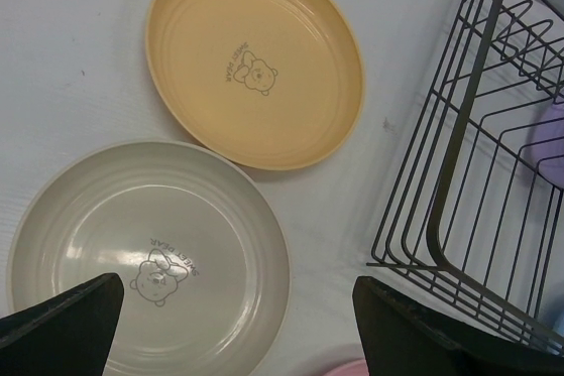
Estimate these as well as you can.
1. If you covered the half of the photo that doesn't show the bear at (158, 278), which half would stay visible, right or left?
a) right
b) left
b
2. Would the test x > width / 2 evaluate to true for the bear?
a) no
b) yes
a
